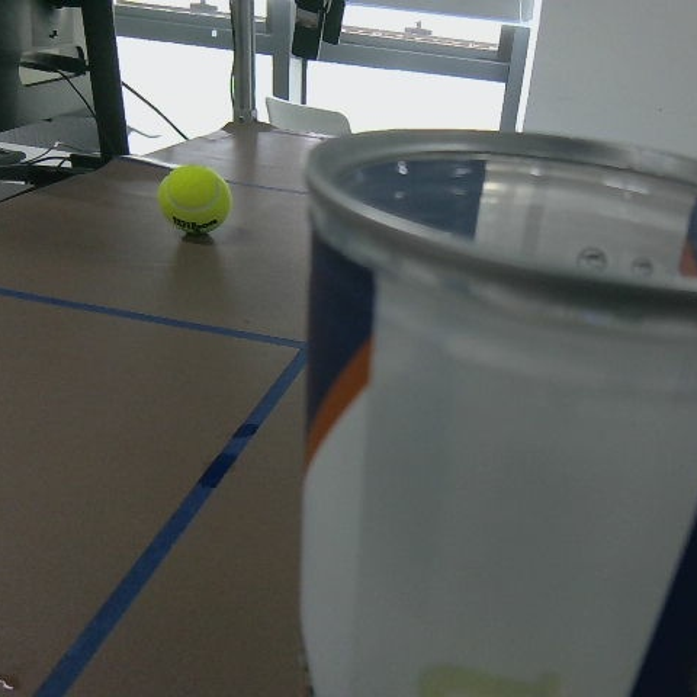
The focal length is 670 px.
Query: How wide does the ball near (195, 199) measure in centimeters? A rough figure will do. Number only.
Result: 6
